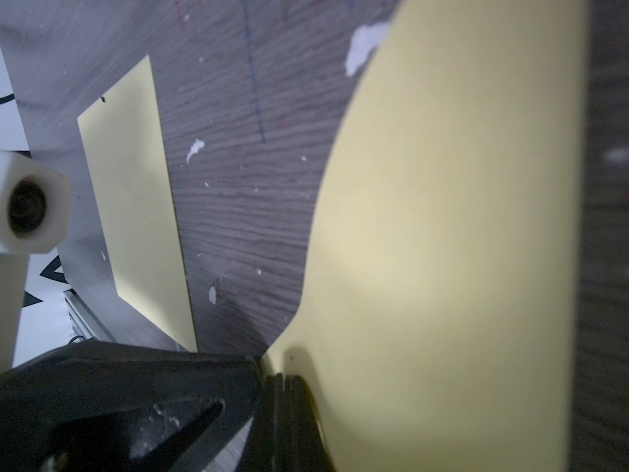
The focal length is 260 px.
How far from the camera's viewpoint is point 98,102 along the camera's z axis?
6.18 inches

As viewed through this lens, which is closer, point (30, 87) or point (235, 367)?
point (235, 367)

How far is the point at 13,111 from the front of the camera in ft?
1.373

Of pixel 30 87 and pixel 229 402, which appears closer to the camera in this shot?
pixel 229 402

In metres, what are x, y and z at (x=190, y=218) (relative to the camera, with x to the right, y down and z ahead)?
(-0.057, -0.007, 0.116)

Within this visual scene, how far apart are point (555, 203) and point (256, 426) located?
0.080 meters

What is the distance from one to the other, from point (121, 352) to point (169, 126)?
8.7 centimetres

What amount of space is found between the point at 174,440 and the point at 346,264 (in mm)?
79

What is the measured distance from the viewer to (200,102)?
0.094 metres

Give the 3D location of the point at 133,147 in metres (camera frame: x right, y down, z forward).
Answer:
(-0.101, -0.046, 0.137)

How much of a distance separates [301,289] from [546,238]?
0.058 metres

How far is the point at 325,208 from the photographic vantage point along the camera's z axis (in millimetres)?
71

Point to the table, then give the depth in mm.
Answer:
[264,212], 87 mm

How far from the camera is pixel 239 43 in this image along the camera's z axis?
7.7cm

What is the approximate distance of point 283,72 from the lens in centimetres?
7.1

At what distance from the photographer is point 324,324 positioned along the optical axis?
7.9cm

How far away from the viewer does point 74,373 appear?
0.071m

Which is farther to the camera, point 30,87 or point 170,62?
point 30,87
